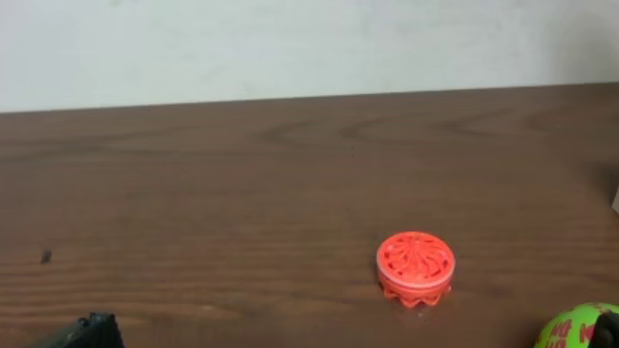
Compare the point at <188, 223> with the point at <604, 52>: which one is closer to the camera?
the point at <188, 223>
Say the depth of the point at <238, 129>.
555 mm
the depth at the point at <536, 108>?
559 mm
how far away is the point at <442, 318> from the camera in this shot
311 mm
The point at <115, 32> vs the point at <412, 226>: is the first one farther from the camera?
yes
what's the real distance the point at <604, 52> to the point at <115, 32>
596 mm
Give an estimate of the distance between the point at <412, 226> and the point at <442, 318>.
96 mm
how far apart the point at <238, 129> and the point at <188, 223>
167 mm
